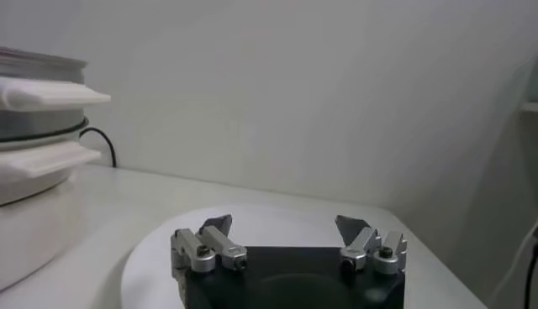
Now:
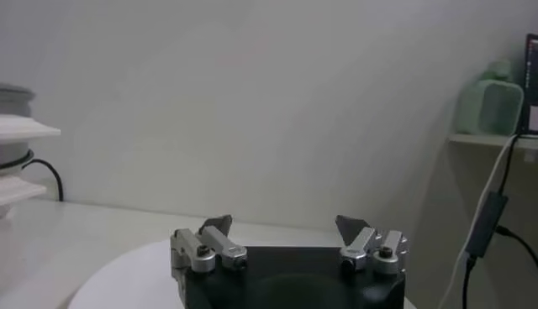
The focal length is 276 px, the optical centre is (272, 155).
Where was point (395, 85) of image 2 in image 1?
[459, 47]
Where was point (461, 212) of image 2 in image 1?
[527, 193]
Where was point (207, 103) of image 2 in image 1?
[248, 71]
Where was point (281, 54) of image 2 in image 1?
[328, 15]
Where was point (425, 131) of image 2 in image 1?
[491, 101]
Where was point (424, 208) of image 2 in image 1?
[482, 187]
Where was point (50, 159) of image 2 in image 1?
[103, 127]
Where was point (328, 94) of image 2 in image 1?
[379, 59]
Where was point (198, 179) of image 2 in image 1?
[240, 149]
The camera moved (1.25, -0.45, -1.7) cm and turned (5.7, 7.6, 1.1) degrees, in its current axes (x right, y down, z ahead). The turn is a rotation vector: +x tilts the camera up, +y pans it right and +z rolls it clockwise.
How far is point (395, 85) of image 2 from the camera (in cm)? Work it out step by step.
Same point in image 1: (459, 47)
Lens distortion: small
Without the rotation = (459, 47) rotated by (-5.7, -7.6, -1.1) degrees = (403, 81)
Parallax in x = 403 − 395 = 8 px, too small to triangulate
Depth by eye ≈ 61.8 cm
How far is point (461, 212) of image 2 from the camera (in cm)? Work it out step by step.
Same point in image 1: (527, 193)
Lens distortion: small
Without the rotation = (527, 193) rotated by (-5.7, -7.6, -1.1) degrees = (471, 212)
Parallax in x = 471 − 461 = 10 px
Pixels from centre = 471 − 272 = 199 px
Depth = (focal length × move right − pixels from centre × move ahead) ÷ parallax = (276 × 1.25 − 199 × (-1.7)) ÷ 10 = (345 − (-338.3)) ÷ 10 = 683.3 ÷ 10 = 68.3 cm
